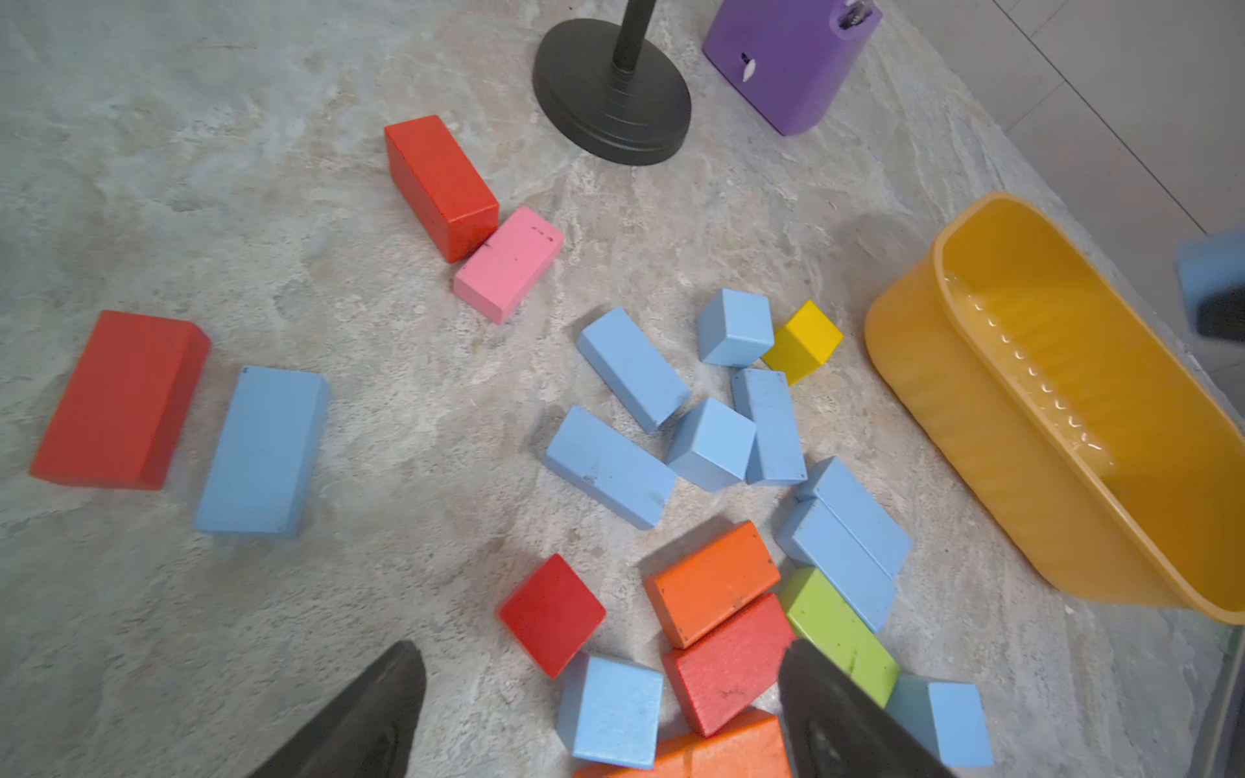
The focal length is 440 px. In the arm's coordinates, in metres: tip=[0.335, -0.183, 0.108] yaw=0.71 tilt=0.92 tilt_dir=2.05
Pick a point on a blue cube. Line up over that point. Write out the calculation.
Blue cube: pixel (611, 708)
Going straight down, the gripper lands at: (552, 638)
Error right in the picture ≈ 0.022 m
Error up in the picture ≈ -0.020 m
Picture right, in the arm's axes = (cos(yaw), sin(yaw)) = (cos(0.71), sin(0.71)) = (0.758, 0.652)
Picture up, in the arm's axes = (-sin(yaw), cos(yaw)) = (-0.652, 0.758)
Move = error right × picture right + error up × picture up = 0.022 × (0.758, 0.652) + (-0.020) × (-0.652, 0.758) = (0.030, -0.001) m
New position = tip + move = (0.335, -0.183) + (0.030, -0.001) = (0.365, -0.184) m
Length of the move = √(0.030² + (-0.001)²) = 0.030 m
Lined up before moving (within 0.02 m)? 0.030 ≥ 0.02, so no
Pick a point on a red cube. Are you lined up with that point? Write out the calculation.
Red cube: pixel (552, 614)
Going straight down, the gripper lands at: (552, 638)
Error right in the picture ≈ -0.001 m
Error up in the picture ≈ 0.007 m
Picture right, in the arm's axes = (cos(yaw), sin(yaw)) = (cos(0.71), sin(0.71)) = (0.758, 0.652)
Picture up, in the arm's axes = (-sin(yaw), cos(yaw)) = (-0.652, 0.758)
Move = error right × picture right + error up × picture up = -0.001 × (0.758, 0.652) + 0.007 × (-0.652, 0.758) = (-0.005, 0.005) m
New position = tip + move = (0.335, -0.183) + (-0.005, 0.005) = (0.330, -0.178) m
Length of the move = √((-0.005)² + 0.005²) = 0.007 m
Lined up (within 0.02 m)? 0.007 < 0.02, so yes
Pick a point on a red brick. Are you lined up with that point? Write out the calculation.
Red brick: pixel (121, 397)
Going straight down, the gripper lands at: (552, 638)
Error right in the picture ≈ -0.154 m
Error up in the picture ≈ 0.073 m
Picture right, in the arm's axes = (cos(yaw), sin(yaw)) = (cos(0.71), sin(0.71)) = (0.758, 0.652)
Picture up, in the arm's axes = (-sin(yaw), cos(yaw)) = (-0.652, 0.758)
Move = error right × picture right + error up × picture up = -0.154 × (0.758, 0.652) + 0.073 × (-0.652, 0.758) = (-0.164, -0.045) m
New position = tip + move = (0.335, -0.183) + (-0.164, -0.045) = (0.171, -0.228) m
Length of the move = √((-0.164)² + (-0.045)²) = 0.170 m
Lined up (within 0.02 m)? 0.170 ≥ 0.02, so no
